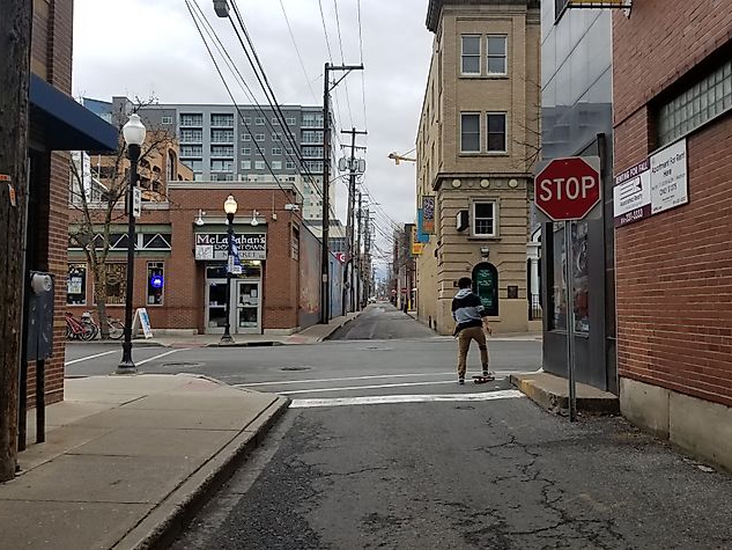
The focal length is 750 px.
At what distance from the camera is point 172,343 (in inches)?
978

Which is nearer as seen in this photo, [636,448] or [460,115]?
[636,448]

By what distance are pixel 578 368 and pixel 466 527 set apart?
623 cm

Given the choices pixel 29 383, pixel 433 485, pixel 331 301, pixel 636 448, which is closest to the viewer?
pixel 433 485

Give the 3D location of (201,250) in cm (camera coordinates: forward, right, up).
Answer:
(2776, -601, 89)

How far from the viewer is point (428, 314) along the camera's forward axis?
126 ft

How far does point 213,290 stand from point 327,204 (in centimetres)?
809

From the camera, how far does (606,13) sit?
9671 millimetres

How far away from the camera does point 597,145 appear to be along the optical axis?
991 cm

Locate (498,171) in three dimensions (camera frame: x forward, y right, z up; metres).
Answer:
(29.56, 5.25, 4.06)

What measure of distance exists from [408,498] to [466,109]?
25.7 metres

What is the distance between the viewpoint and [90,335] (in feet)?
86.6

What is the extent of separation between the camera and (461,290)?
43.0ft

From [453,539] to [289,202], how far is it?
24695 millimetres

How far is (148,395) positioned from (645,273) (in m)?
6.89

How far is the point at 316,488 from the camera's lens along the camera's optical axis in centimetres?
618

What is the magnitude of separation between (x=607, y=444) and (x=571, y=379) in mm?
1158

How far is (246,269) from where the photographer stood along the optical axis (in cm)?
2861

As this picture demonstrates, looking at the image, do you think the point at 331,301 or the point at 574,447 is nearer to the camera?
the point at 574,447

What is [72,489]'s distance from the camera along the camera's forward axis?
18.0 ft

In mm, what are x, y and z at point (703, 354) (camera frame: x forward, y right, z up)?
(6773, 3073, -726)

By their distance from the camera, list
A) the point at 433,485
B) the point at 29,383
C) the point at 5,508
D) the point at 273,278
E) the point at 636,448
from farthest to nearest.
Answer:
the point at 273,278, the point at 29,383, the point at 636,448, the point at 433,485, the point at 5,508

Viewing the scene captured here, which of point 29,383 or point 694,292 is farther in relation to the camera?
point 29,383
